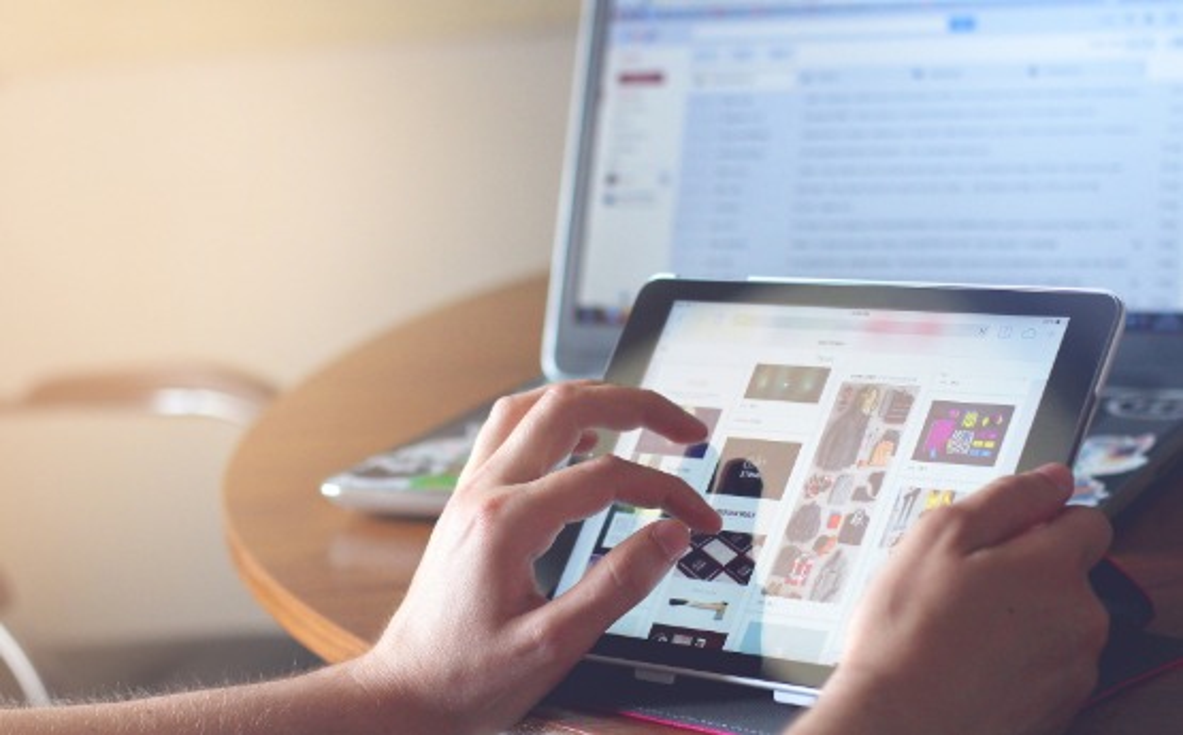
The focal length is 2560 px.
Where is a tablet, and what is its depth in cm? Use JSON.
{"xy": [828, 450], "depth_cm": 90.6}
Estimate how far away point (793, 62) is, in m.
1.217
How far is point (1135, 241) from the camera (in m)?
1.143
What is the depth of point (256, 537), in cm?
108.6
